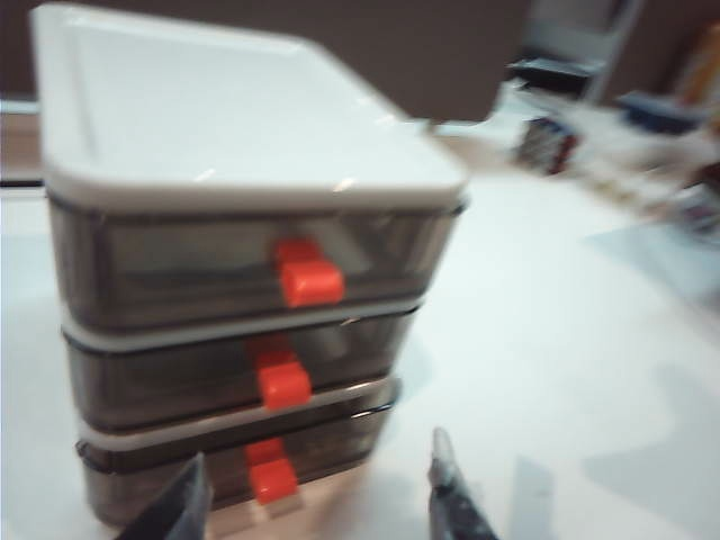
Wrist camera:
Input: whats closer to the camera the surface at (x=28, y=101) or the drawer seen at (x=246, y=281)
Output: drawer seen at (x=246, y=281)
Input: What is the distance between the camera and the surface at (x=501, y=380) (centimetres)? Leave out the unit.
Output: 33.3
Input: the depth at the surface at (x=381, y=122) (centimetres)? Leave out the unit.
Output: 20.4
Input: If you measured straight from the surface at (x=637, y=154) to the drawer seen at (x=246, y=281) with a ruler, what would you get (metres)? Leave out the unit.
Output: 0.652
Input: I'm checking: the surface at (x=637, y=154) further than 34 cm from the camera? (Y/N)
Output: Y
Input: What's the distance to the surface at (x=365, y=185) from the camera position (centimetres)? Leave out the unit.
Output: 16.2
